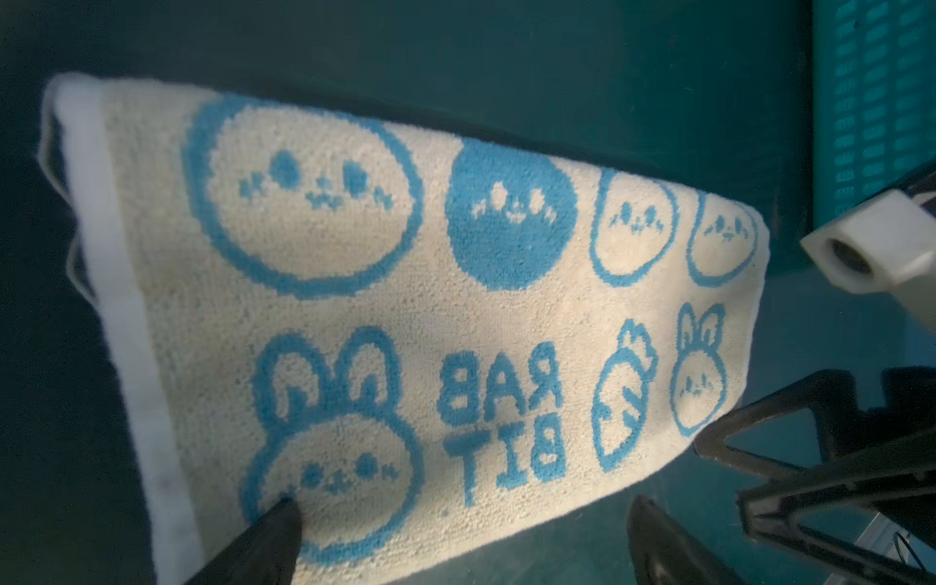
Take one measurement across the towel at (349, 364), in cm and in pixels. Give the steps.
True span ≈ 24.2 cm
Endpoints: (102, 322), (705, 425)
Span in the image = √((705 - 102)² + (425 - 322)²) = 612 px
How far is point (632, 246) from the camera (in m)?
0.138
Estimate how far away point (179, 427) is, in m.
0.079
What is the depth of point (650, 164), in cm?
15.9
